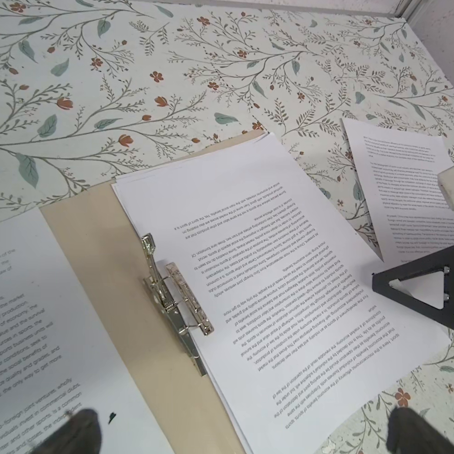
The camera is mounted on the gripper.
Does steering the gripper right carry it away from the open folder? Answer yes or no.
Yes
Which way should the gripper move sideways to get away from the files, left or right?
Left
